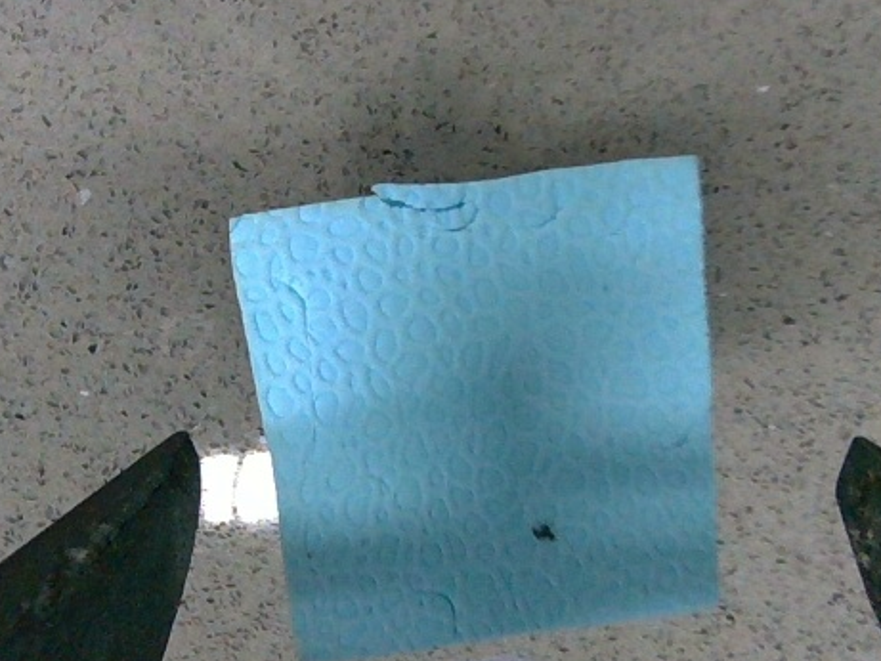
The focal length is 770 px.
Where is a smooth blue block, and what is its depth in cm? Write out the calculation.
Pixel: (478, 354)
Edges: (461, 184), (523, 630)
Apparent size = sqrt((523 - 461)^2 + (630 - 184)^2) = 450 px
True size ≈ 5.9 cm
Distance = focal length * true size / apparent size = 770 * 5.9 / 450 = 10.1 cm
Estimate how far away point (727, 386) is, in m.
0.22
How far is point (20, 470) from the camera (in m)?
0.21
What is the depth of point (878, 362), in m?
0.23
